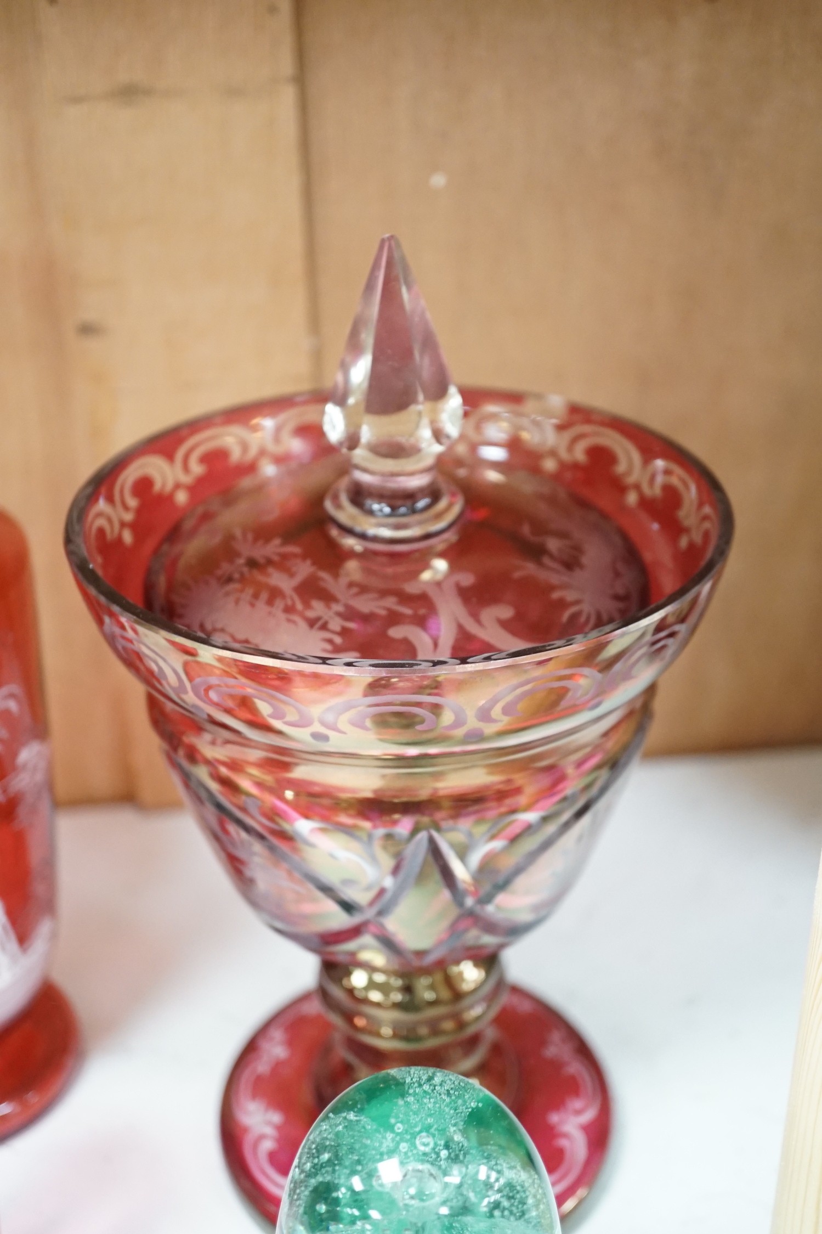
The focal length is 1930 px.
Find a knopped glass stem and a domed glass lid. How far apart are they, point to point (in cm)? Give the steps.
Knopped glass stem: at (415, 1024), depth: about 52.4 cm
Domed glass lid: at (397, 524), depth: about 47.9 cm
Gap across the image: about 13.4 cm
Depth gap = 52.4 - 47.9 = 4.5 cm
Distance = sqrt(gap across the image^2 + depth gap^2) = sqrt(13.4^2 + 4.5^2) = 14.1 cm
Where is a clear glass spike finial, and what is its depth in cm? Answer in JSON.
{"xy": [394, 411], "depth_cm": 46.8}
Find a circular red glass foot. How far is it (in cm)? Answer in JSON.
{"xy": [295, 1106], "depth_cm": 55.6}
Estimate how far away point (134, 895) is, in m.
0.650
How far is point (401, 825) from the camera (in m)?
0.461
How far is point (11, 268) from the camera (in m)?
0.587
